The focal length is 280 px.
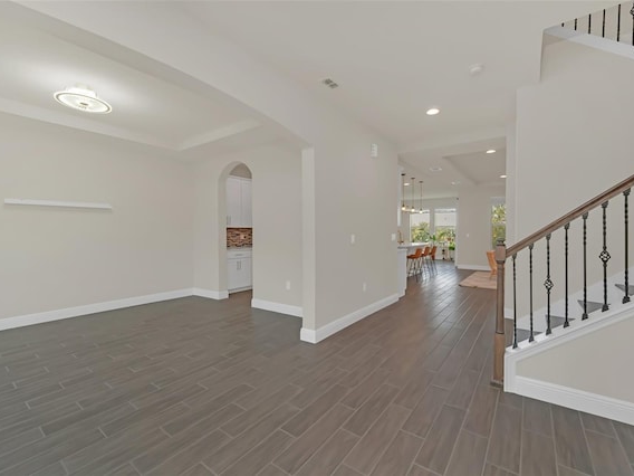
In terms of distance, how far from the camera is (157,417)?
201cm

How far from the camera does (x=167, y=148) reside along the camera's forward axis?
5031 mm

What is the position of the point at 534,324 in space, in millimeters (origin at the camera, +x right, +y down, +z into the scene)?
(2711, 1080, 3366)

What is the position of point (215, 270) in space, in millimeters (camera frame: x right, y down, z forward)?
(-1988, 654, 5559)

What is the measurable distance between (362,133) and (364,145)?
0.18 metres

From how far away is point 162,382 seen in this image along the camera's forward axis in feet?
8.13

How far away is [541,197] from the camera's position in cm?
316

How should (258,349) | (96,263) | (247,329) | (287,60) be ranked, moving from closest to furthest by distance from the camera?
1. (287,60)
2. (258,349)
3. (247,329)
4. (96,263)

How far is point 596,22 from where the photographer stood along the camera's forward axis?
10.5ft

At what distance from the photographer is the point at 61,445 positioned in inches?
69.8

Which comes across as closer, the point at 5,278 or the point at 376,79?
the point at 376,79

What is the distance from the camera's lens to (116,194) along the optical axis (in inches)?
194

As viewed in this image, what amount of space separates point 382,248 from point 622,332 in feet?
10.3

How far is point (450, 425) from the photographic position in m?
1.85

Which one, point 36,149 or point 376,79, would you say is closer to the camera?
point 376,79

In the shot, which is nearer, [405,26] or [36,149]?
[405,26]

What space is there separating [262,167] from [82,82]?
92.9 inches

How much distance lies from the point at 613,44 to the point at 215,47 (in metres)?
4.09

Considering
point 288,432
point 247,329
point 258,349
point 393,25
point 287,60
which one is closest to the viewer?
point 288,432

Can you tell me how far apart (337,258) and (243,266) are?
314cm

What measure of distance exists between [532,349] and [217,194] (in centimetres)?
527

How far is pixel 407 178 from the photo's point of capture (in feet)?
26.6

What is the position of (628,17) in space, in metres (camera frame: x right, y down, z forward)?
(3.56, -2.51, 3.04)
